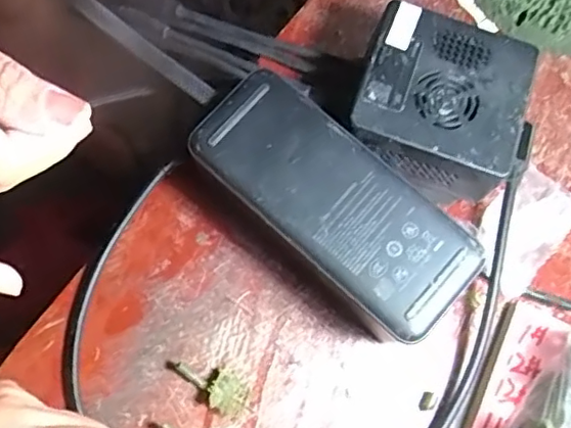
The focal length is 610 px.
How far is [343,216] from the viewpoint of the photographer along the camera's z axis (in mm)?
255

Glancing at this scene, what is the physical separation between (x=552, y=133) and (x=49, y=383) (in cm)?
28.2

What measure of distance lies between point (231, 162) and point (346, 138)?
5.0 cm

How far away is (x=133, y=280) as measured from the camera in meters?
0.291

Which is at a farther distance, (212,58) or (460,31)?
(212,58)

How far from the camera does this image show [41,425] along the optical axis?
0.228 meters

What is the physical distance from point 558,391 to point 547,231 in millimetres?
92

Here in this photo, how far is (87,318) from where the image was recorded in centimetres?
28.3

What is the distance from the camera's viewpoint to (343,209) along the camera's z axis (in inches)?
10.05

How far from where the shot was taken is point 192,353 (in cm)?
28.4

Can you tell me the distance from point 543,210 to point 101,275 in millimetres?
222

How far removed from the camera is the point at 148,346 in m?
0.283

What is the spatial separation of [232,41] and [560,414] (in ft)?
0.779

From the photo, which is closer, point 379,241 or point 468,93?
point 379,241

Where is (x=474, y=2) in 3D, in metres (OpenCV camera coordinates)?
(0.110, -0.123, 0.358)

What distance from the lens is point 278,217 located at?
0.253m

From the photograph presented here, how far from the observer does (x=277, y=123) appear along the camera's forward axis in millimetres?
263

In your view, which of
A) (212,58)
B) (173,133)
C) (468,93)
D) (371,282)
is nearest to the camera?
(371,282)

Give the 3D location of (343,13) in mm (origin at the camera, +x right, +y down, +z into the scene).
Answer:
(33, -114, 347)

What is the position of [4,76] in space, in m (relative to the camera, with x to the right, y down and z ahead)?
(-0.088, -0.043, 0.188)

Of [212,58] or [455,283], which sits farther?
[212,58]

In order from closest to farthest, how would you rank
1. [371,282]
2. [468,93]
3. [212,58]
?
[371,282], [468,93], [212,58]

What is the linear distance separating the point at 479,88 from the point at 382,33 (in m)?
0.052
